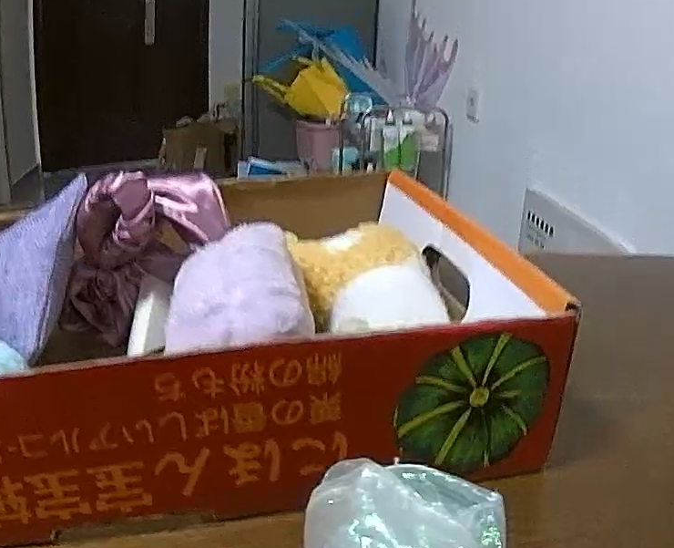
The surface at (412, 90) lies at roughly 7.4 ft from the camera.
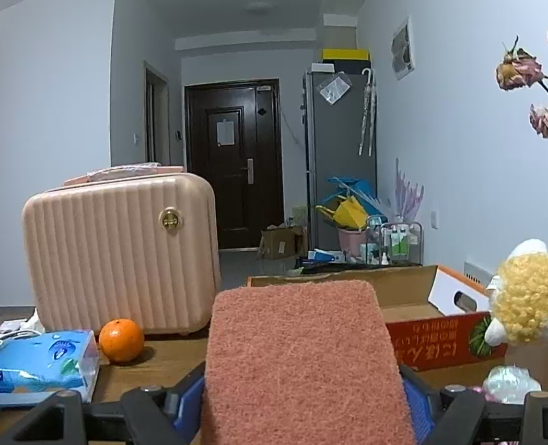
The surface at (202, 94) lies at roughly 15.2 ft from the camera.
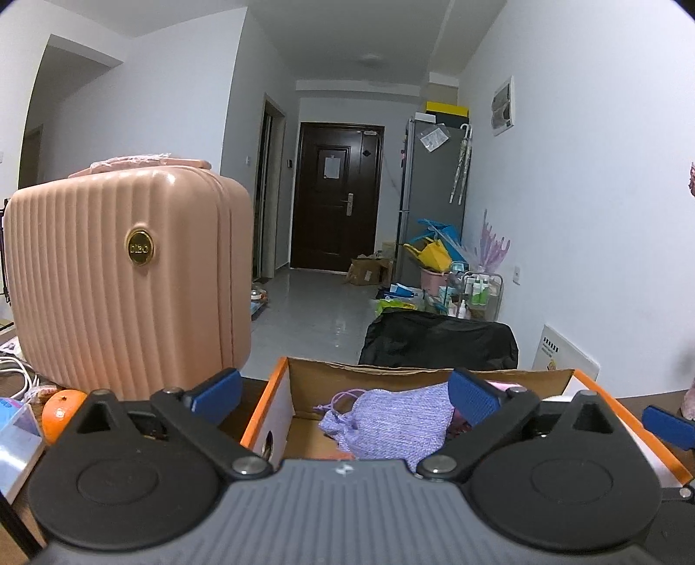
The surface at (552, 373) lies at roughly 1.0 ft from the camera.
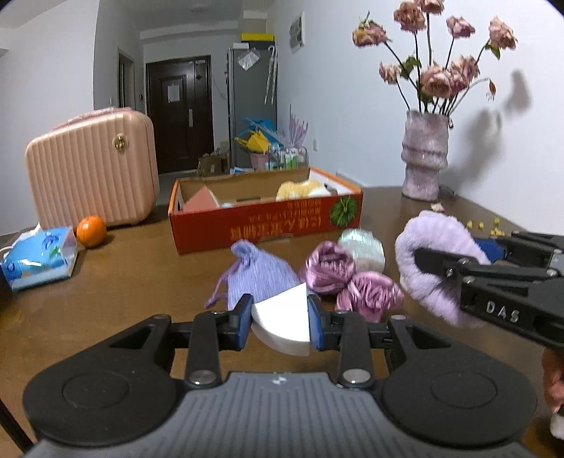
The surface at (207, 74) lies at roughly 12.5 ft from the camera.
